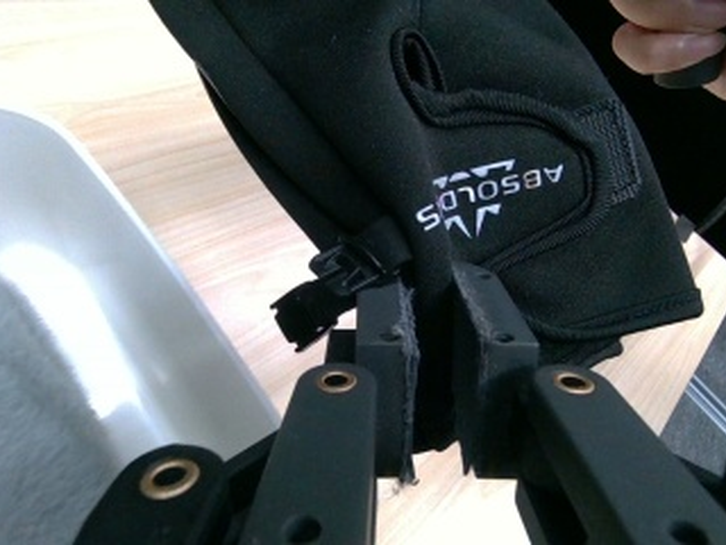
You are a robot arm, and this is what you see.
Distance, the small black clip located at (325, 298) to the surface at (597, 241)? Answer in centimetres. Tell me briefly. ~7.4 cm
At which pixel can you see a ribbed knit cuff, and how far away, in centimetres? I can't tell, because I don't see any ribbed knit cuff.
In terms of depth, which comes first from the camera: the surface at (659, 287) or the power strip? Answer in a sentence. I can't tell, because I don't see any power strip.
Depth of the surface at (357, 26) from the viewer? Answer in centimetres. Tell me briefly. Depth: 10.0 cm.
